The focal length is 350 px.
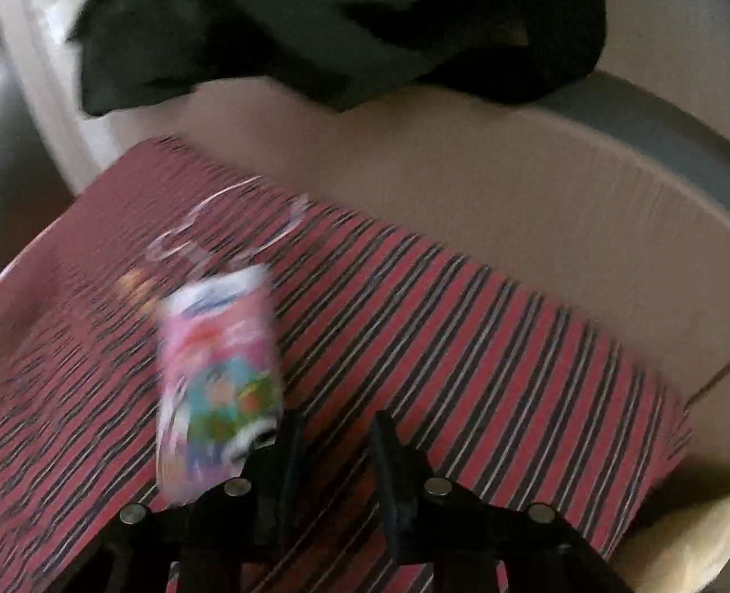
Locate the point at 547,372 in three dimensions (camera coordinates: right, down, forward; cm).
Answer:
(8.4, 3.2, 14.0)

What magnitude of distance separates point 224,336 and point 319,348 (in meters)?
0.045

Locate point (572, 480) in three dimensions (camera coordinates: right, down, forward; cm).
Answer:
(8.6, 7.1, 10.8)

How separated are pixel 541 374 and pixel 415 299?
0.073 metres

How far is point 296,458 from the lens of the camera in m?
0.095

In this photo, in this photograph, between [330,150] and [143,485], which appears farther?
[330,150]

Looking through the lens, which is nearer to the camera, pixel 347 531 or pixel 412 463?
pixel 412 463

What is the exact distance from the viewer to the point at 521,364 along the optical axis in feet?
0.476

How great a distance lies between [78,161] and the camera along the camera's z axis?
19.53 inches

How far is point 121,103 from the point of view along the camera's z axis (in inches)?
11.27

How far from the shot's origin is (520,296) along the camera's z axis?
6.61 inches

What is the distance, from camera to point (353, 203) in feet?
0.750

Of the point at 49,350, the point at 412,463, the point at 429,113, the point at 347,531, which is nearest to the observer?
the point at 412,463

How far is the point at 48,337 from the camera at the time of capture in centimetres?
18.1

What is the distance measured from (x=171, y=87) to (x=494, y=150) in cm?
29.5

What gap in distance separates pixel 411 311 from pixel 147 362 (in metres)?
0.145

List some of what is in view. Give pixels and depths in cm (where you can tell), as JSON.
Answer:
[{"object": "pale bag", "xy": [721, 558]}, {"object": "plaid cloth", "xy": [479, 378], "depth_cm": 14.4}, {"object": "beige tiled floor", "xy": [534, 184], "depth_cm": 13.6}, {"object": "pink tissue pack", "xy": [217, 366], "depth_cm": 13.1}]

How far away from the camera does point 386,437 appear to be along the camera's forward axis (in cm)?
9.9
